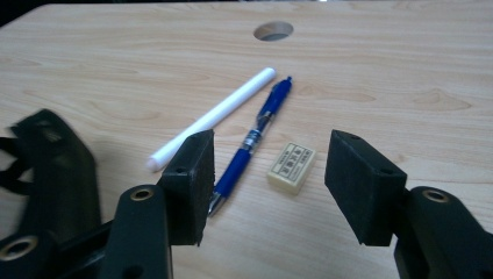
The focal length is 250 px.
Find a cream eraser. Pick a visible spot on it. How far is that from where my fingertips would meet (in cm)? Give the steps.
Where the fingertips would meet: pixel (266, 153), depth ≈ 11.2 cm
Cream eraser: pixel (290, 169), depth ≈ 16.8 cm
Ahead = object depth - fingertip depth = 16.8 - 11.2 = 5.6 cm
Right of the fingertips ≈ 2.0 cm
Down from the fingertips ≈ 1.3 cm
Total distance = sqrt(ahead^2 + right^2 + down^2) = sqrt(5.6^2 + 2.0^2 + 1.3^2) = 6.1 cm
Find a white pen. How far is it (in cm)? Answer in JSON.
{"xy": [159, 158], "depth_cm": 19.5}
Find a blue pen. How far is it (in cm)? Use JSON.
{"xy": [223, 188], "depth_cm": 17.1}
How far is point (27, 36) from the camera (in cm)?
44.3
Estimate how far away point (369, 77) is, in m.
0.23
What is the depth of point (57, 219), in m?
0.12
